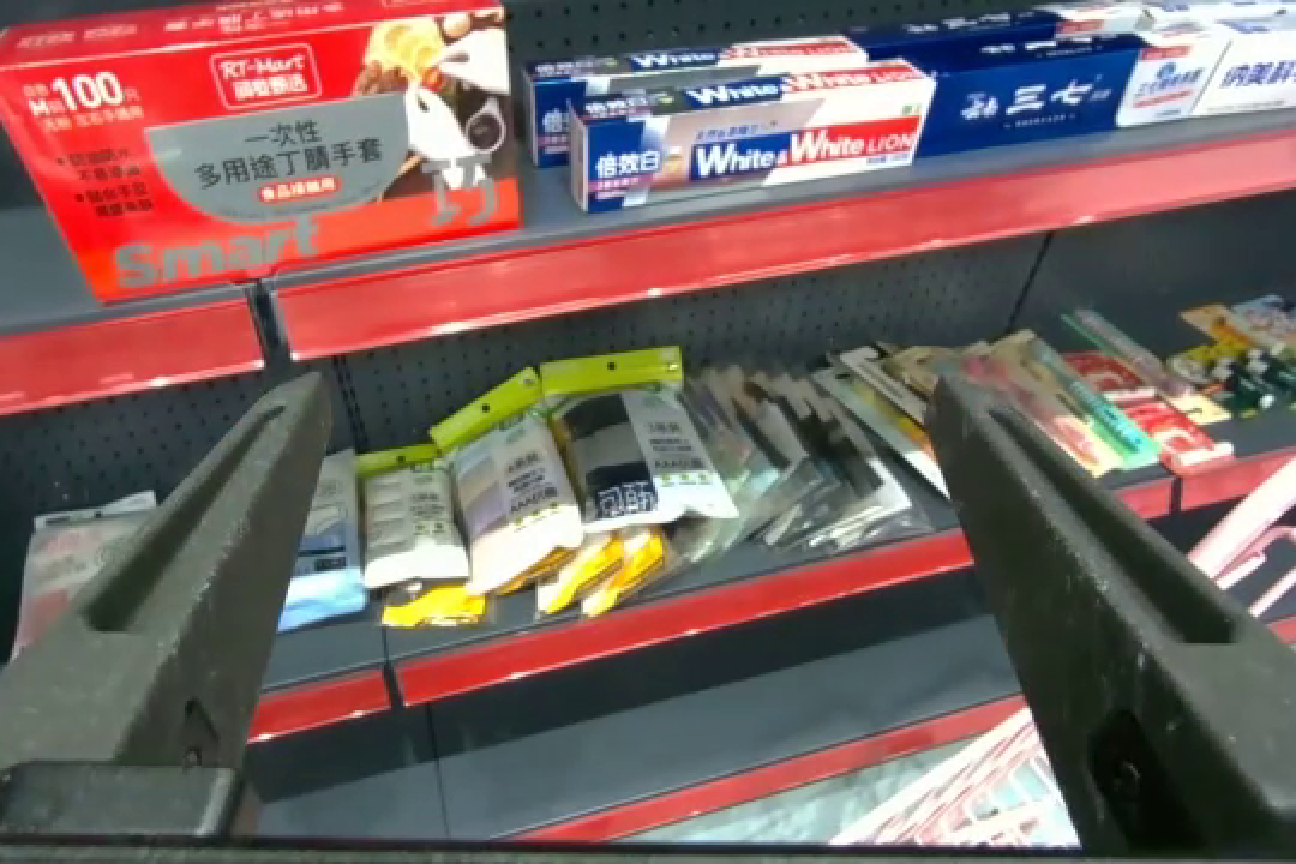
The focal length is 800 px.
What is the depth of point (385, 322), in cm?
45.1
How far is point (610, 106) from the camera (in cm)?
46.1
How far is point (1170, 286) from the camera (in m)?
1.067
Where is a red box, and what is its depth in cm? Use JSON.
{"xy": [255, 140], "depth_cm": 39.3}
